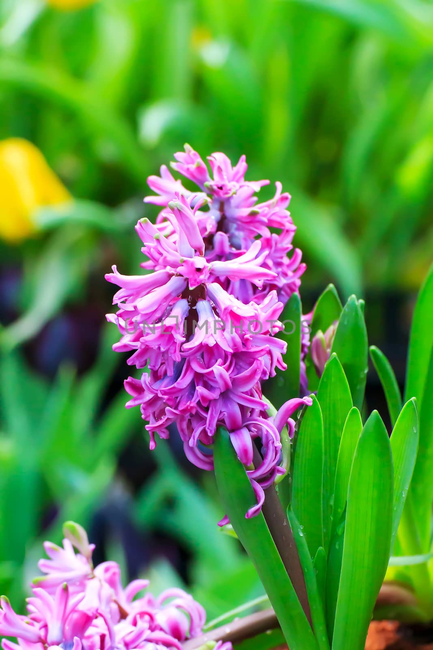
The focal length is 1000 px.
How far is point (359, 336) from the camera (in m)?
0.482
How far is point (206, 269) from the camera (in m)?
0.392
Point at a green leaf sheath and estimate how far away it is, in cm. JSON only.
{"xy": [331, 430], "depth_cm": 47.4}
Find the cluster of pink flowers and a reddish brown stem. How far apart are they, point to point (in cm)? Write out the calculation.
Cluster of pink flowers: at (210, 313), depth ≈ 39.1 cm
Reddish brown stem: at (284, 541), depth ≈ 43.8 cm
Difference across the image ≈ 10.4 cm
Depth difference = 43.8 − 39.1 = 4.7 cm
Total distance = √(difference across the image² + depth difference²) = √(10.4² + 4.7²) = 11.4 cm
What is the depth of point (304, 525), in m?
0.462
